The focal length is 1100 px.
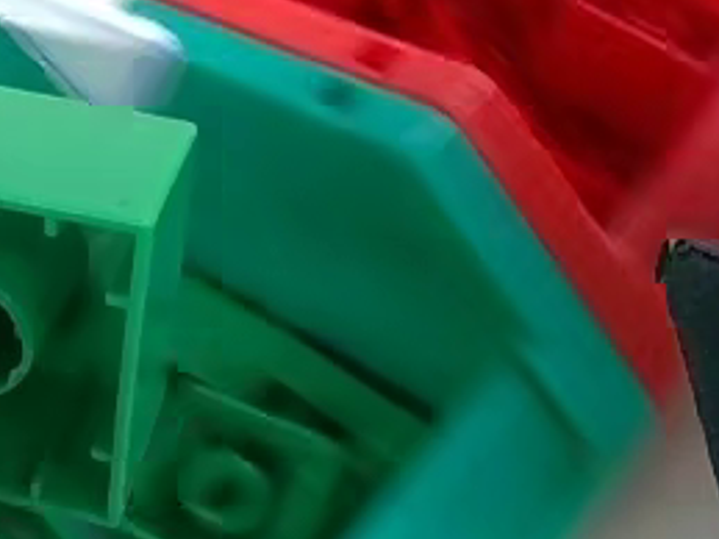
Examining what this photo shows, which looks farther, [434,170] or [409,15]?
[409,15]

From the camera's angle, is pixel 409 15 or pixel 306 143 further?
pixel 409 15

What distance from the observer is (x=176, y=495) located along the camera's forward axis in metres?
0.18

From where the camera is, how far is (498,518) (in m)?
0.16

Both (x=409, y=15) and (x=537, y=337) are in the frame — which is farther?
(x=409, y=15)

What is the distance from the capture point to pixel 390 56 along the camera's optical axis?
0.17 metres

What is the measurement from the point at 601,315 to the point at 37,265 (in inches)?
3.96

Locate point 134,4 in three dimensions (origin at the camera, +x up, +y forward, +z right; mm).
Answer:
(48, 194, -41)

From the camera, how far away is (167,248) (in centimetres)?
9.9

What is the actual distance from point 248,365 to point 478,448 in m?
0.06

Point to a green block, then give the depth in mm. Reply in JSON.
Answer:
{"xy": [1, 223], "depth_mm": 93}

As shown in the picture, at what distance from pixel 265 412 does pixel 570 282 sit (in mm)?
56

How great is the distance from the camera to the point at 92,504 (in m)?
0.10

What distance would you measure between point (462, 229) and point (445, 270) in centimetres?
1.3

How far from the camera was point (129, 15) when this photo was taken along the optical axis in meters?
0.19

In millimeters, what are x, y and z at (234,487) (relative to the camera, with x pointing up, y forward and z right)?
(-36, 185, -21)

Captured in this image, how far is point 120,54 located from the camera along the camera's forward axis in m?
0.19

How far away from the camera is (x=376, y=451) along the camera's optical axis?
19.0 centimetres

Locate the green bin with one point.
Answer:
(442, 279)
